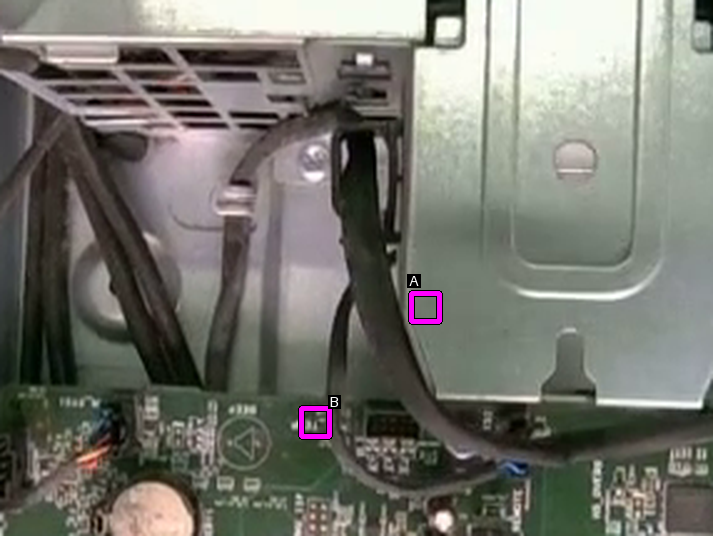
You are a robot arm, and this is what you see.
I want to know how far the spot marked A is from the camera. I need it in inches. 6 in
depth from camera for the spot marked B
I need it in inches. 9 in
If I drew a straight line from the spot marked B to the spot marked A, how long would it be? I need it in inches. 4 in
